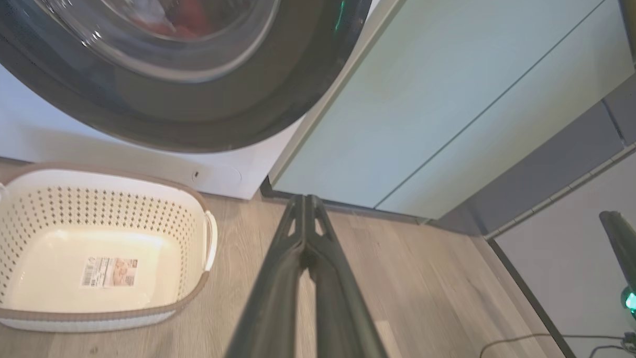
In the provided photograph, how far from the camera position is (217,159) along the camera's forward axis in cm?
56.2

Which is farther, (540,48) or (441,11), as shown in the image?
(540,48)

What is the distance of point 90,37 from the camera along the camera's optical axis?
1.125 feet

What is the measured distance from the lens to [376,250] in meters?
0.96

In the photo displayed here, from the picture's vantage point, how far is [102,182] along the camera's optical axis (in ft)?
1.40

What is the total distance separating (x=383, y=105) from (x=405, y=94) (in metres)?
0.05

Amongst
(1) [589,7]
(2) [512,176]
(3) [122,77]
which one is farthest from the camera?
(2) [512,176]

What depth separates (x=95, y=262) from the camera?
0.46 metres

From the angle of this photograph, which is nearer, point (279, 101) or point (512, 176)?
point (279, 101)

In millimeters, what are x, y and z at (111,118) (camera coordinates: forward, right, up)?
(392, -328, 96)

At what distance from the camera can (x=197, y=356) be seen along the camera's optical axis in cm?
46.1

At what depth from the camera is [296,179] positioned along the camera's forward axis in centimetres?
67.9

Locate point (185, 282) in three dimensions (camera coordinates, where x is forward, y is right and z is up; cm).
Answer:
(48.0, -25.0, -19.5)

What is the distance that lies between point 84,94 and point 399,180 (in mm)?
765

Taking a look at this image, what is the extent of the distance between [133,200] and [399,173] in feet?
2.20

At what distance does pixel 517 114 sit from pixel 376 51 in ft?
1.70

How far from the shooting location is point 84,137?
449 millimetres

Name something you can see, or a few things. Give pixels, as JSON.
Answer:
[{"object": "dark cable", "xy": [540, 334]}]
